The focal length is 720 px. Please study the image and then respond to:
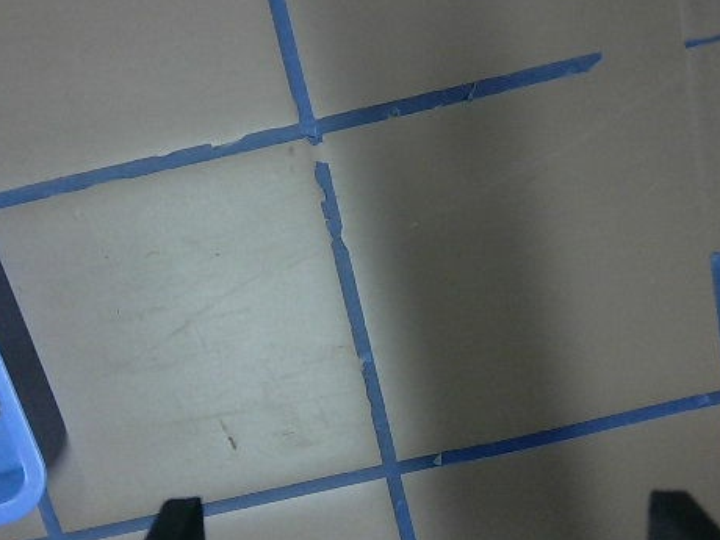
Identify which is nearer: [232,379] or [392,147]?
[392,147]

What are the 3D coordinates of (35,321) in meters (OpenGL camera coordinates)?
(-0.214, -0.034, -0.482)

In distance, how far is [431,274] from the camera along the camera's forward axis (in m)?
0.48

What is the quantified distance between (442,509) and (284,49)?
33.1 centimetres

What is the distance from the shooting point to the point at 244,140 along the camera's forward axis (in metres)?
0.45

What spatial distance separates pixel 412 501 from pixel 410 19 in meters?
0.33

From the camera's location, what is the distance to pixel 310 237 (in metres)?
0.47

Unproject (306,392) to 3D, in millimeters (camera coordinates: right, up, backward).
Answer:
(-37, -83, -495)

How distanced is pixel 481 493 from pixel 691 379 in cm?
16.4

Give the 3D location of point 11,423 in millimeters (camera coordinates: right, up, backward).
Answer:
(-224, -99, -471)

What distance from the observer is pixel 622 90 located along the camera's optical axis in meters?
0.45

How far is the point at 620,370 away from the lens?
493mm

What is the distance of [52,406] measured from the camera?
496 mm

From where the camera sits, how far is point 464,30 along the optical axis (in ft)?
1.44

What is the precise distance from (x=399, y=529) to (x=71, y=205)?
315mm

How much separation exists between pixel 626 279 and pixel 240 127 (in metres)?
0.27

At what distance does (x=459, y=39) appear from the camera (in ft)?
1.44

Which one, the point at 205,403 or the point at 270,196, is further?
the point at 205,403

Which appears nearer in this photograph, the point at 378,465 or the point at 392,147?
the point at 392,147

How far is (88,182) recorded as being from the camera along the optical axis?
0.46 metres

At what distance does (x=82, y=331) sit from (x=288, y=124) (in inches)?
7.65
